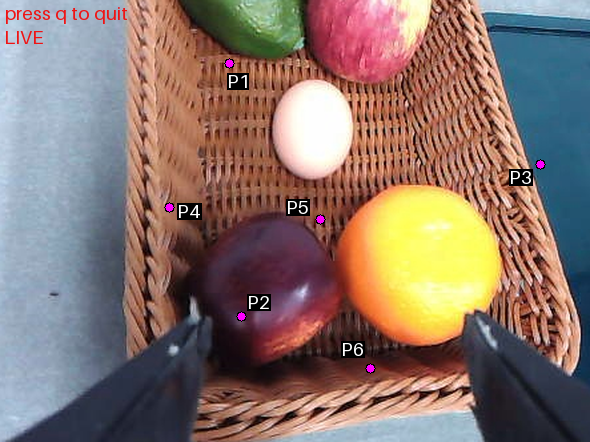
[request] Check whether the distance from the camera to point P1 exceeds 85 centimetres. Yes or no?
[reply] No
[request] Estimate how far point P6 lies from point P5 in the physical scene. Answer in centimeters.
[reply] 8.8 centimetres
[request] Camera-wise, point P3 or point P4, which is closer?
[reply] Point P4
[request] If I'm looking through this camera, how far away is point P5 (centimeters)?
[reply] 33.1 centimetres
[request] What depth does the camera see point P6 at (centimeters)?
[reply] 27.8 centimetres
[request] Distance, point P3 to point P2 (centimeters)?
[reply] 23.9 centimetres
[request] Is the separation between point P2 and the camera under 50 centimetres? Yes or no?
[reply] Yes
